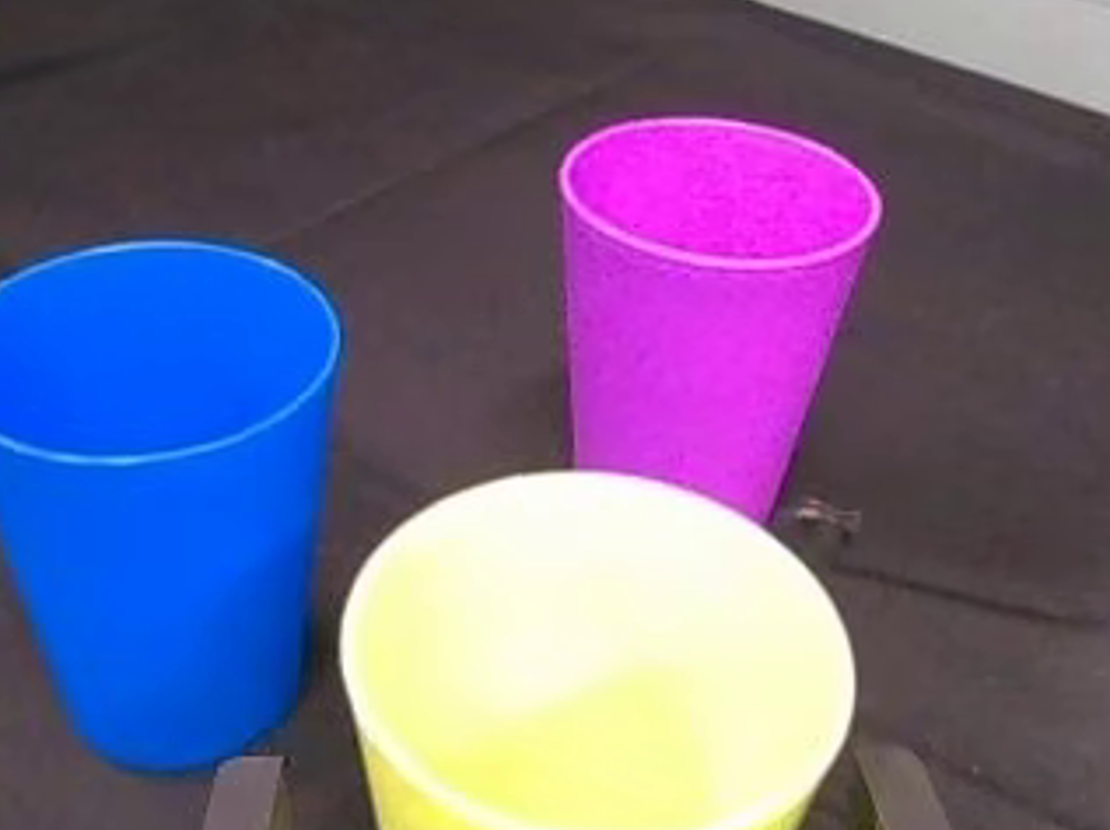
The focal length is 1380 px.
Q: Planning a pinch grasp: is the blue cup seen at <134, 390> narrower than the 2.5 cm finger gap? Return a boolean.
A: false
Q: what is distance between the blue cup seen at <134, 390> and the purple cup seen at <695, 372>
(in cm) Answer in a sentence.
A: Going straight from the blue cup seen at <134, 390> to the purple cup seen at <695, 372> covers 10.7 cm.
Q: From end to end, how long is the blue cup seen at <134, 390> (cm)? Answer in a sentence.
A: A ruler laid along the blue cup seen at <134, 390> would read about 9.3 cm.
